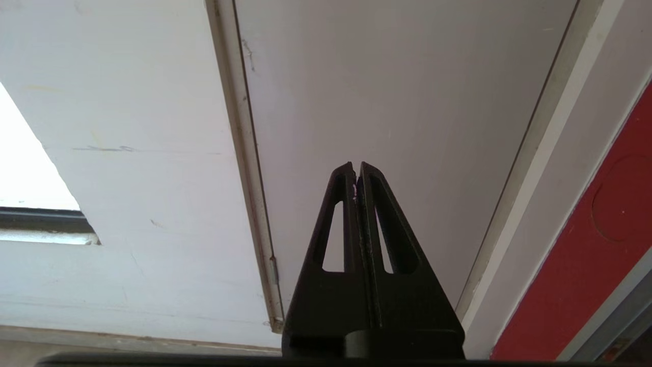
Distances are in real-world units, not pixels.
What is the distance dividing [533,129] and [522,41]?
0.535ft

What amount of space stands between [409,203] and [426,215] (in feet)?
0.173

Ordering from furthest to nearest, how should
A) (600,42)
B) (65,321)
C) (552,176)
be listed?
(65,321)
(552,176)
(600,42)

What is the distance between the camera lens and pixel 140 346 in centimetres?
115.4

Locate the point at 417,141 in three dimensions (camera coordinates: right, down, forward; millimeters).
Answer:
(179, -87, 630)

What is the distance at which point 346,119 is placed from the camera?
2.013ft

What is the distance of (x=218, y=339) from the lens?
110.3 centimetres

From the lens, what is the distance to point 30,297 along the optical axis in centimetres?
105.6

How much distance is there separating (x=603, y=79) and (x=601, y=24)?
78mm

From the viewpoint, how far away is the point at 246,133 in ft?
2.141

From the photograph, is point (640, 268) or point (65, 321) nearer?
point (640, 268)

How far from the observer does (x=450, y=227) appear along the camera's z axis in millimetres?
750

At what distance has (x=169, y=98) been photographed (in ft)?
1.928

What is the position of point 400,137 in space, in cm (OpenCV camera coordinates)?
(14.5, -9.4, 62.7)

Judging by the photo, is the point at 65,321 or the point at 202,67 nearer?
the point at 202,67

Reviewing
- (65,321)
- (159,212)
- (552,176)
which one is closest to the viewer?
(552,176)

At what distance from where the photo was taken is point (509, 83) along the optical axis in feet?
1.804

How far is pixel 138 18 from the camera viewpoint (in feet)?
1.678

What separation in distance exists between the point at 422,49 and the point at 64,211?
98.4 centimetres

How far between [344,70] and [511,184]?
408 millimetres

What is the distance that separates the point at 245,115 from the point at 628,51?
608 millimetres

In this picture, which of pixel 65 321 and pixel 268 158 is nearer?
pixel 268 158

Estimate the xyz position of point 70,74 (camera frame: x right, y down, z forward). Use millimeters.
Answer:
(-441, -197, 578)
